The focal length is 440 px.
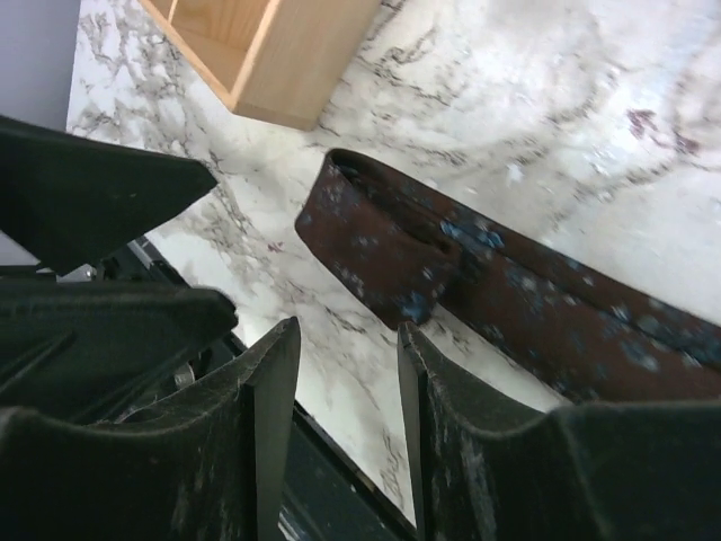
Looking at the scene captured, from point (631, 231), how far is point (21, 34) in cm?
58.3

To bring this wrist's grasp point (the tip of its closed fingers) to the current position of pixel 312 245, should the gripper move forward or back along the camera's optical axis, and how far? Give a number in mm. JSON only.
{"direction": "forward", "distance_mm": 45}

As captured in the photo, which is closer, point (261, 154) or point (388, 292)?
point (388, 292)

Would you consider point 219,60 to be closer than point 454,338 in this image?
No

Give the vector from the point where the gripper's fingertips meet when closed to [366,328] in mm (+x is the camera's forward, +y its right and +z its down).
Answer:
(86, 7, 10)

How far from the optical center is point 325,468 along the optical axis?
26.4cm

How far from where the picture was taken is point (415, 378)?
9.6 centimetres

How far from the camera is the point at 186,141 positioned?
331mm

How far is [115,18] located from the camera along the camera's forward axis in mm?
388

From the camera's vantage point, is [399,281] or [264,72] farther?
[264,72]

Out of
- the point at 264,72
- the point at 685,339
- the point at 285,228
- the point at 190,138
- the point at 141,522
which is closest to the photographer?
the point at 141,522

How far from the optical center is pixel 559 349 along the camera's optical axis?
6.34 inches

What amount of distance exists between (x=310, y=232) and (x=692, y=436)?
0.172 meters

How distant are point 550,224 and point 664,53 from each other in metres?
0.066

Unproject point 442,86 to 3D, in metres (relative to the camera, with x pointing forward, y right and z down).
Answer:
(0.197, 0.035, -0.084)

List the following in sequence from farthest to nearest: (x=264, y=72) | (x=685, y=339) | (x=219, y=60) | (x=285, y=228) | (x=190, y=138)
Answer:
1. (x=190, y=138)
2. (x=285, y=228)
3. (x=219, y=60)
4. (x=264, y=72)
5. (x=685, y=339)

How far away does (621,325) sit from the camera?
0.150 m

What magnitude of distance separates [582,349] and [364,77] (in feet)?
0.534

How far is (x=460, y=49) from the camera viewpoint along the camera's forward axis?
0.623 ft

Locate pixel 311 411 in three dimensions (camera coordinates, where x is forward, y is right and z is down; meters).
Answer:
(0.268, -0.032, 0.084)

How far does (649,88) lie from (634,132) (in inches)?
0.58

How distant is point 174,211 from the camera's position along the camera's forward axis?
177 millimetres

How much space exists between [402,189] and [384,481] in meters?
0.154

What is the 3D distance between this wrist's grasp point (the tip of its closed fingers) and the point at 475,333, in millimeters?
73

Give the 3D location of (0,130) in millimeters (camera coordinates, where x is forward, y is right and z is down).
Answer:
(143, -119, -47)

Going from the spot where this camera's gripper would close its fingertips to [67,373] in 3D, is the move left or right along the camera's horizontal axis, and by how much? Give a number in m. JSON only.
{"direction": "left", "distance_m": 0.064}

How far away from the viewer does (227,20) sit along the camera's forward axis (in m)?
0.252
